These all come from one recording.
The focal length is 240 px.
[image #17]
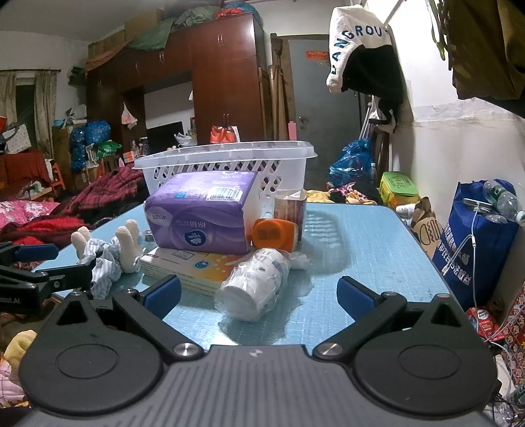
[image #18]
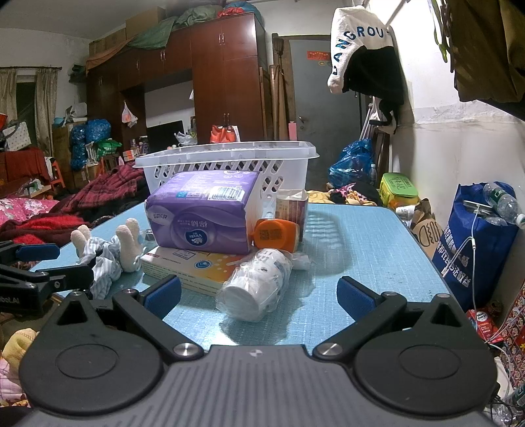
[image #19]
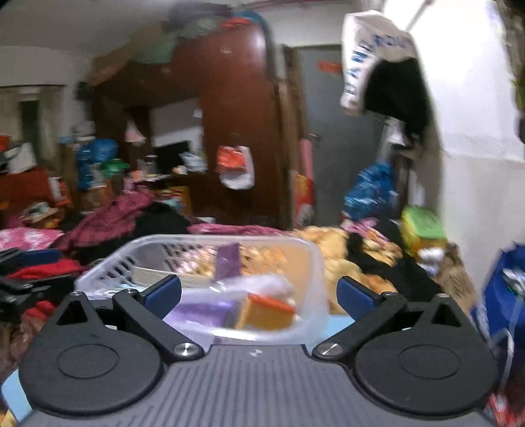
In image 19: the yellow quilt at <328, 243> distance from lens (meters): 1.11
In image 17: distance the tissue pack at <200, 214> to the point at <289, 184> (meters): 0.14
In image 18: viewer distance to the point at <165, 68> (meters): 2.42
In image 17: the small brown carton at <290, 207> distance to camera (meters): 0.32
